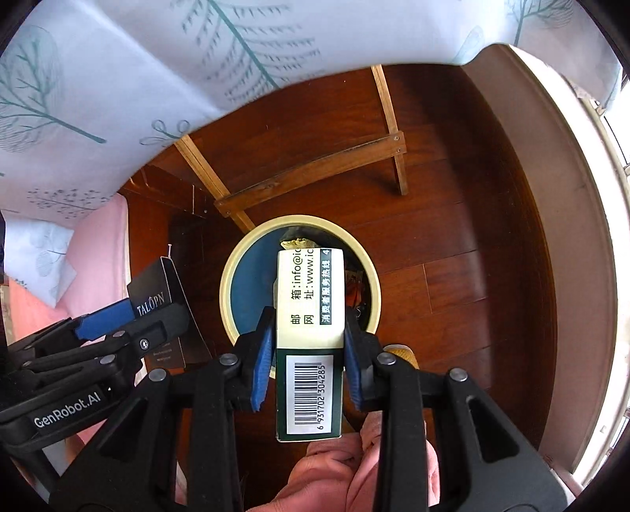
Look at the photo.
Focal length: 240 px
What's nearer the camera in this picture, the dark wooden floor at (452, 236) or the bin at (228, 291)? It's the bin.
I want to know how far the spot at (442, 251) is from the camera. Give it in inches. Depth: 20.3 inches.
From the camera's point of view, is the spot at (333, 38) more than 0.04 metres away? yes
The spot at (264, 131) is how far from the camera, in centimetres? It's about 68.8 centimetres away.
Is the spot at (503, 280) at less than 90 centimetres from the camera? yes
